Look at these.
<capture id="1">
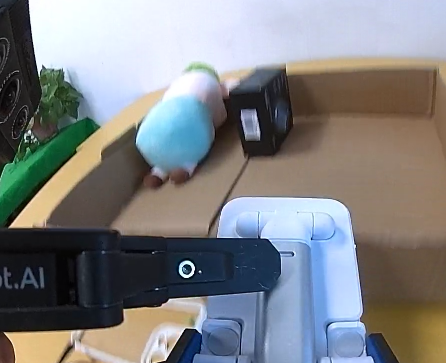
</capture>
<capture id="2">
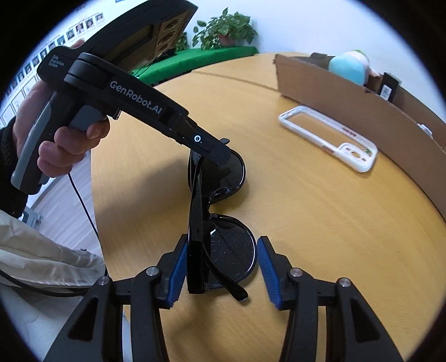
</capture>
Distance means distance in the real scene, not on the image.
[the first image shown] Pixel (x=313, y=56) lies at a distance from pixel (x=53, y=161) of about 42 in.
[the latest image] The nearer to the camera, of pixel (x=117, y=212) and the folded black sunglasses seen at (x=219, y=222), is the folded black sunglasses seen at (x=219, y=222).
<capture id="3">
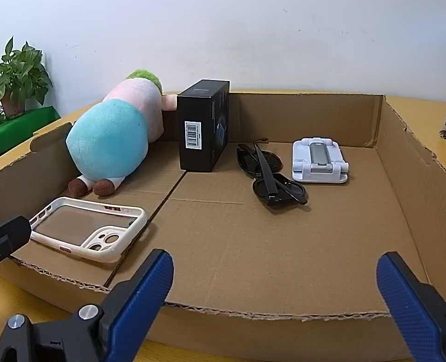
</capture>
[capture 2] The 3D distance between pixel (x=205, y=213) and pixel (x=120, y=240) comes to 4 in.
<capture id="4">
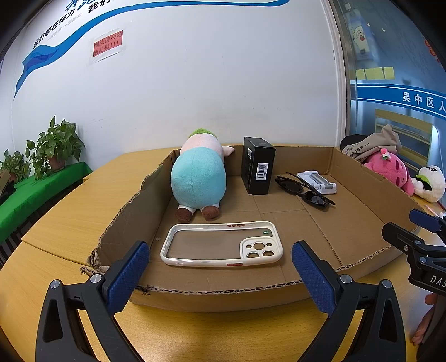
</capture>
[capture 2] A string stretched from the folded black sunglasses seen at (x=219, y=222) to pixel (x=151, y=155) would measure 7 in.
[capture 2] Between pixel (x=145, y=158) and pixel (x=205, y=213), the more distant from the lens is pixel (x=145, y=158).
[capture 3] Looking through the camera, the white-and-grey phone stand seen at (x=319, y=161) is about 13 in away.
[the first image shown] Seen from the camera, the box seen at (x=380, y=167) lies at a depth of 13 in.
